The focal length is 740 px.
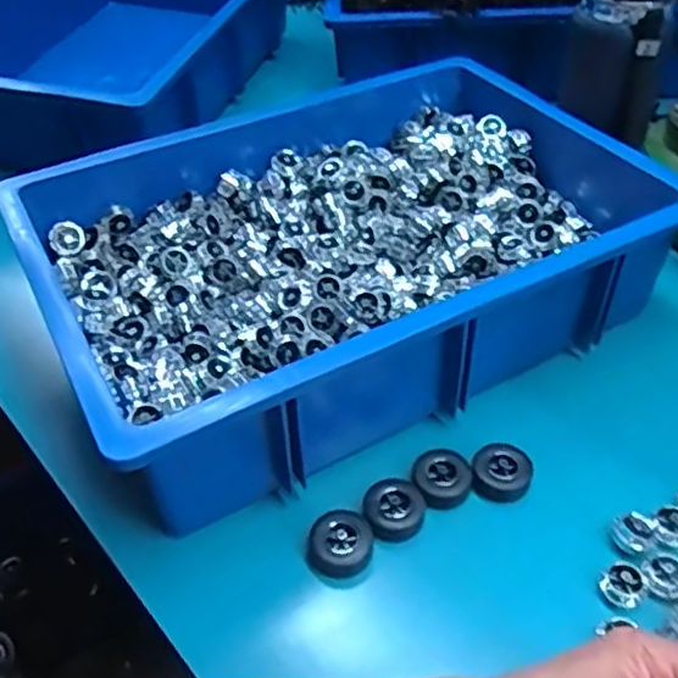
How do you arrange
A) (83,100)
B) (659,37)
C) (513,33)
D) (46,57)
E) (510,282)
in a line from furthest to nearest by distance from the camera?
(46,57), (513,33), (83,100), (659,37), (510,282)

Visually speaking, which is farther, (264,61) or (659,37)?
(264,61)

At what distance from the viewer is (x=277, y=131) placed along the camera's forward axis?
67.6cm

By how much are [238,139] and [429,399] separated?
0.31 meters

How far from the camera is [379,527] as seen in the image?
45.4cm

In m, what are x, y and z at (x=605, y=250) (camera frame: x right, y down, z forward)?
(0.179, -0.059, 0.488)

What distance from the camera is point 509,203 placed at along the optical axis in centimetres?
63.9

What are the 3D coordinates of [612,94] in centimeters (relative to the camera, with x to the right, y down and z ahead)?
(22.9, -20.5, 60.5)

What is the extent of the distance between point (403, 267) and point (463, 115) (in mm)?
207

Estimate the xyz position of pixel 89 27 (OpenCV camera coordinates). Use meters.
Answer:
(-0.373, -0.466, 1.103)

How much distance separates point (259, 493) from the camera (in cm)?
47.5

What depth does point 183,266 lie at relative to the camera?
24.00 inches

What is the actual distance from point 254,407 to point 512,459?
184 mm

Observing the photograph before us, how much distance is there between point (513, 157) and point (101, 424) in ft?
1.48

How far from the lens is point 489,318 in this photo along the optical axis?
18.49 inches

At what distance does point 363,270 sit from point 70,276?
0.774 feet

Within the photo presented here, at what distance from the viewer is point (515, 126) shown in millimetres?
694

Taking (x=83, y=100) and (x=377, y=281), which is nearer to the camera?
(x=377, y=281)

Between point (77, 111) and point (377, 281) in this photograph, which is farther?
point (77, 111)

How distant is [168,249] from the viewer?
24.50 inches

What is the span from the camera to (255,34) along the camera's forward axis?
94.5cm

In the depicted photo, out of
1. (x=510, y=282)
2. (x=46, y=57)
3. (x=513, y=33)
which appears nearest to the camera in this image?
(x=510, y=282)

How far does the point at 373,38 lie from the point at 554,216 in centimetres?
35.8
